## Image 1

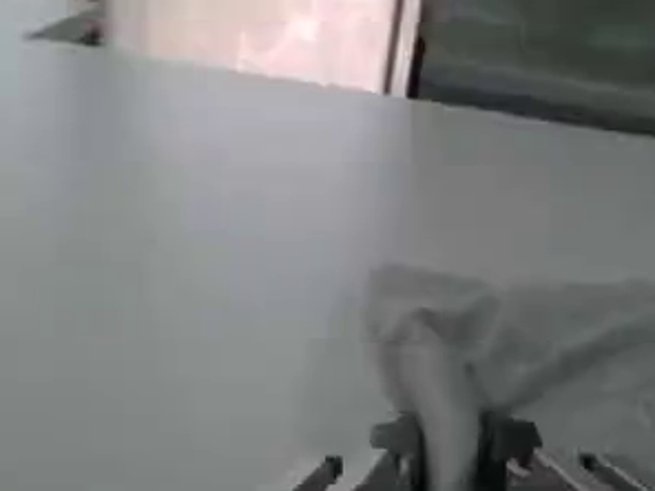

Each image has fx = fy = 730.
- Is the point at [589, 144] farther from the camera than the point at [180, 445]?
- yep
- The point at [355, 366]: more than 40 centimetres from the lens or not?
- nope
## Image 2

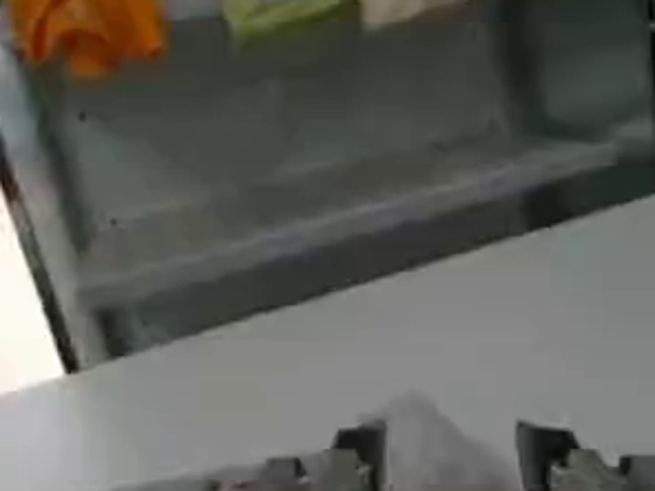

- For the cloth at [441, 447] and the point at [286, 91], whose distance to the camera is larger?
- the point at [286, 91]
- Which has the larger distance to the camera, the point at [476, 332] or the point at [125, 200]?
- the point at [125, 200]
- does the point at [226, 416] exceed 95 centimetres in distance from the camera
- nope
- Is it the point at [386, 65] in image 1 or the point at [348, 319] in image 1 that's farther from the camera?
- the point at [386, 65] in image 1
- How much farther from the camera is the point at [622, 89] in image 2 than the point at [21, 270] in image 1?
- 92 centimetres
